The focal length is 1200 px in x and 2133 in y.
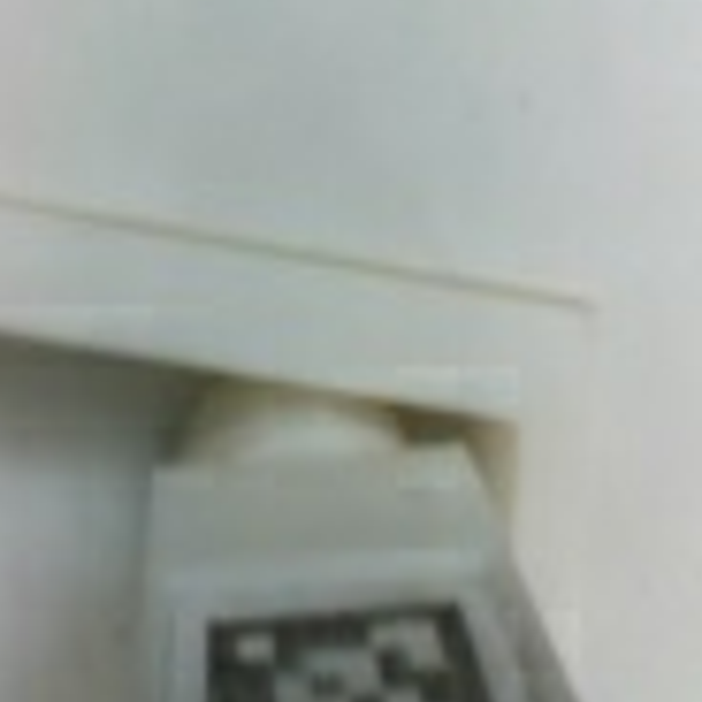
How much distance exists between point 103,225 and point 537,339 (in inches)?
1.62

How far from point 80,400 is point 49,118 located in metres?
0.033

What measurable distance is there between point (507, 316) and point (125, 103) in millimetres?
37

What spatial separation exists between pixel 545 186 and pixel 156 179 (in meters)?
0.036

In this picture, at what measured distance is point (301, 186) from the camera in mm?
111

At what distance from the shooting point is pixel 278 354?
0.113 metres

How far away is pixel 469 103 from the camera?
112 mm

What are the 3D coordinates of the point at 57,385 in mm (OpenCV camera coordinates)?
(-34, 2, 137)

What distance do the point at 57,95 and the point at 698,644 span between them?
0.223 ft

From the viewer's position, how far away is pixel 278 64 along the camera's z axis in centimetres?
11.0

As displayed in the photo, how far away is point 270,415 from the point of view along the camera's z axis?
0.111 metres

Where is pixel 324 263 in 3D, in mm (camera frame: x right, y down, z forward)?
(-2, -5, 112)

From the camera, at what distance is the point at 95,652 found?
141 mm

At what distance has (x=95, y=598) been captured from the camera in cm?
14.0

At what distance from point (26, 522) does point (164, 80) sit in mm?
44

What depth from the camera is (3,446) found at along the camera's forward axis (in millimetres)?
137

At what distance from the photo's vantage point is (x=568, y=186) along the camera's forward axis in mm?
113

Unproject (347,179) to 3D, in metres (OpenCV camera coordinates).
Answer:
(0.000, -0.009, 0.111)
